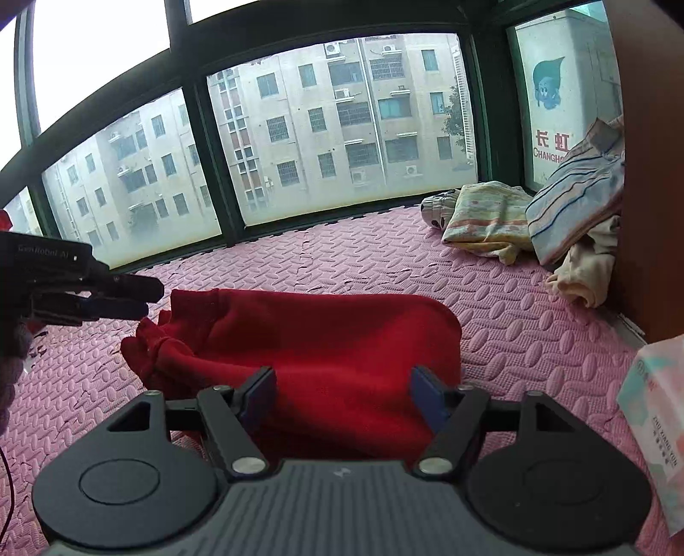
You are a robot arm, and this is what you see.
- How much deeper does the spot at pixel <315, 186> sit in the image than the spot at pixel <137, 411>?
A. 13 cm
B. 28 cm
C. 6 cm
D. 61 cm
- D. 61 cm
- Give the 3D distance separating the spot at pixel <325, 92> and the spot at pixel <137, 411>.
A. 68 cm
B. 129 cm
- A. 68 cm
- Which has the lower depth value, the spot at pixel <325, 92> or the spot at pixel <254, 473>?
A. the spot at pixel <254, 473>
B. the spot at pixel <325, 92>
- A. the spot at pixel <254, 473>
- Which is closer to the camera if you compare the spot at pixel <328, 34> and the spot at pixel <210, 312>?
A. the spot at pixel <210, 312>
B. the spot at pixel <328, 34>
- A. the spot at pixel <210, 312>
- How distant is the spot at pixel <99, 220> from the spot at pixel <315, 186>?
A. 62 cm
B. 258 cm
C. 30 cm
D. 126 cm
- A. 62 cm
- Quick one: depth of the spot at pixel <99, 220>?
A. 136 cm
B. 273 cm
C. 546 cm
D. 68 cm
- D. 68 cm
- How distant is the spot at pixel <254, 473> from the spot at pixel <210, 312>?
A. 21 cm
B. 10 cm
- A. 21 cm
